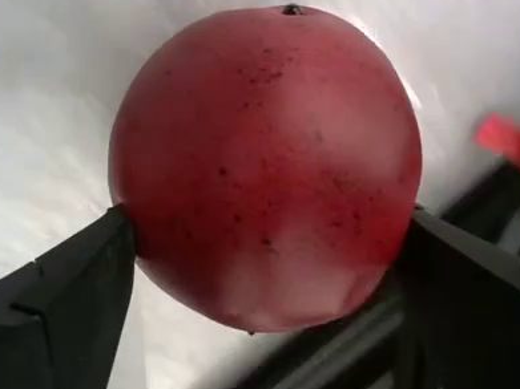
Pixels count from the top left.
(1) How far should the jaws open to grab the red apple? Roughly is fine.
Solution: about 69 millimeters
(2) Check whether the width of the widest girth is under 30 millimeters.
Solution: nope
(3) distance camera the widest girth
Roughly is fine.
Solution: about 93 millimeters
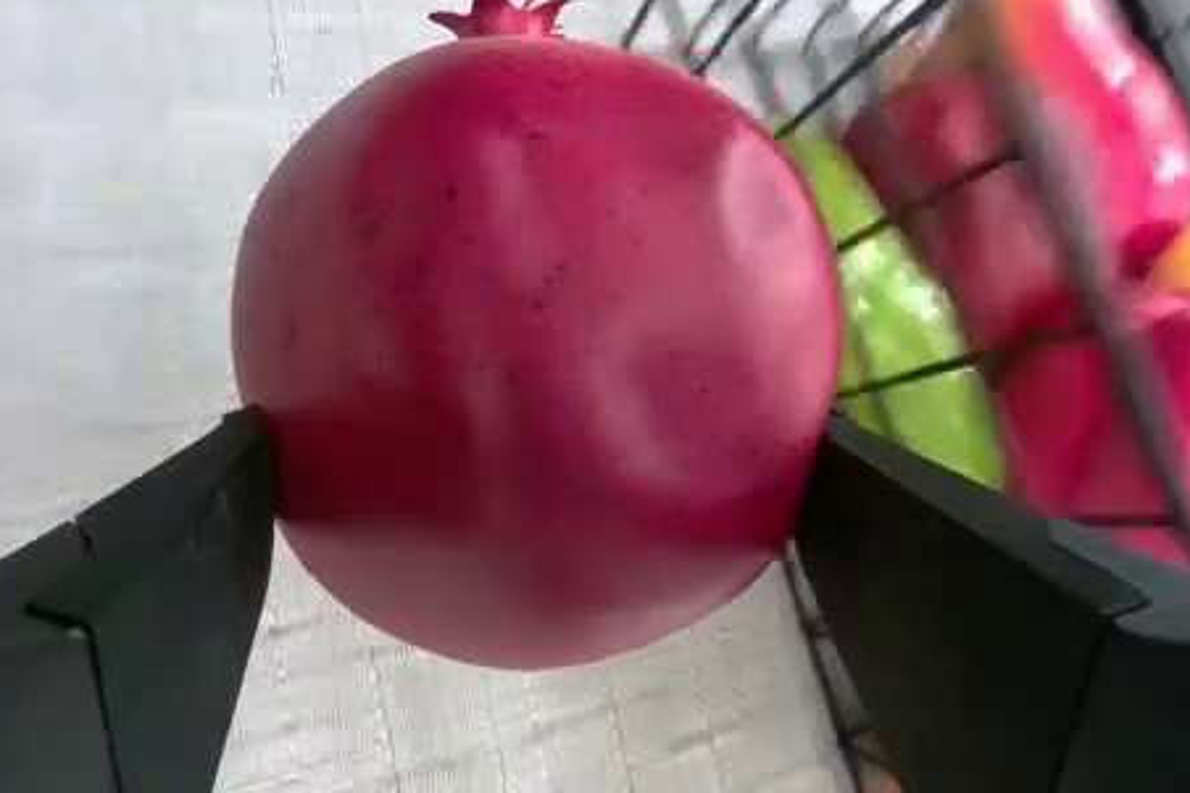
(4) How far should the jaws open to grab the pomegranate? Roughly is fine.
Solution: about 68 millimeters
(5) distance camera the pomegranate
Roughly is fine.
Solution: about 81 millimeters
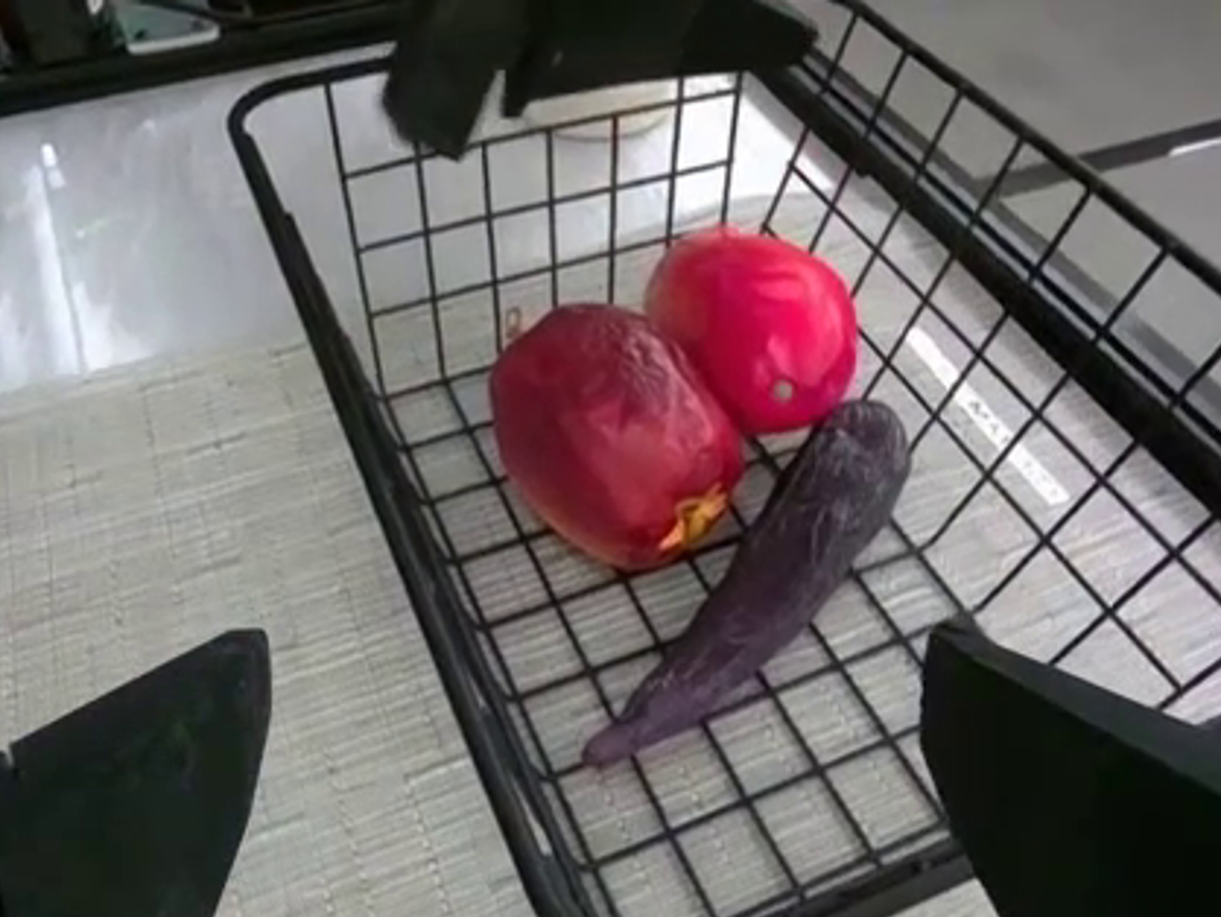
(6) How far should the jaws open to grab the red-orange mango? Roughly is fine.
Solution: about 67 millimeters
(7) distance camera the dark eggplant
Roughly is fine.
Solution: about 298 millimeters
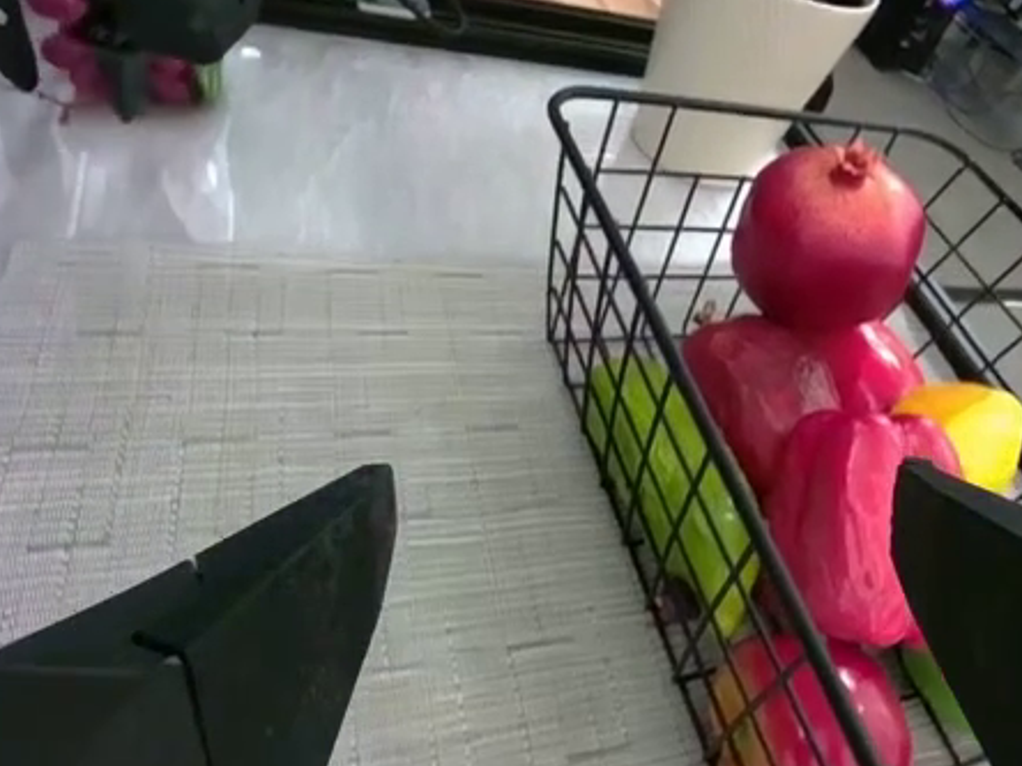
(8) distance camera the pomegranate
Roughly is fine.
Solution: about 295 millimeters
